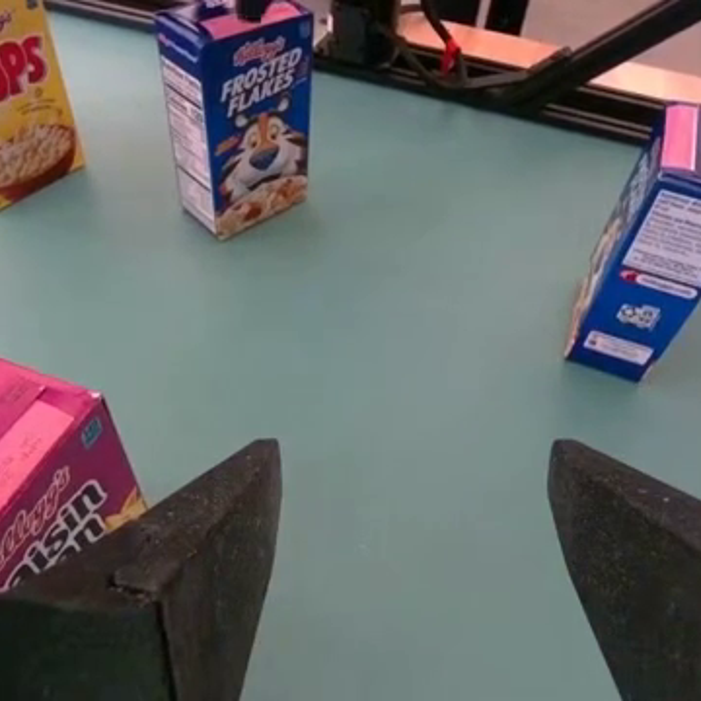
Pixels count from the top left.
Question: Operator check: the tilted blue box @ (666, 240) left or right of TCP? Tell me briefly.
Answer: Right, that's it.

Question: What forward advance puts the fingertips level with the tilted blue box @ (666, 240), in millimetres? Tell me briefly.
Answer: 180 millimeters more.

